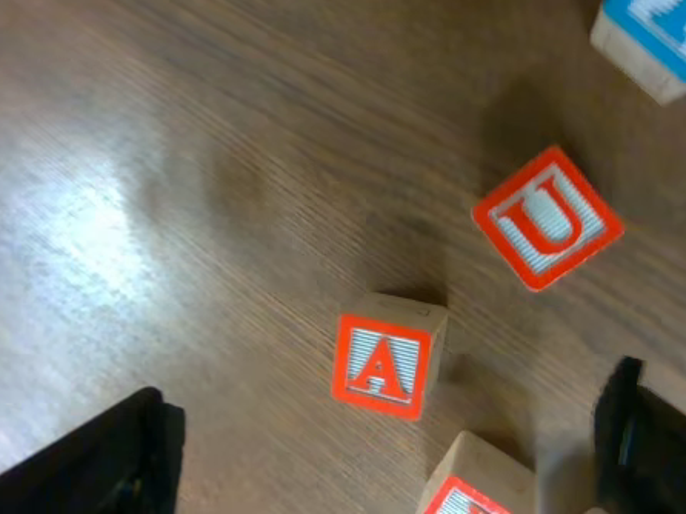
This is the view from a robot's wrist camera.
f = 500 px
Q: Would the block seen at <548, 222> get closer to the centre if the camera's view shifted right?
A: yes
Q: For someone behind the camera facing the same way, is the block seen at <548, 222> on their left-hand side?
A: no
